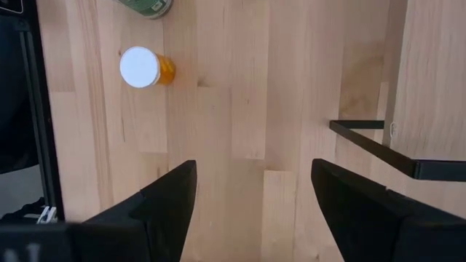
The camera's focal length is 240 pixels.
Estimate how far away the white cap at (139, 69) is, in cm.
24.6
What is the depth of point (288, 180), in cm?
32.9
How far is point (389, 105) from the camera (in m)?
0.166
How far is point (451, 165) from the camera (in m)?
0.132
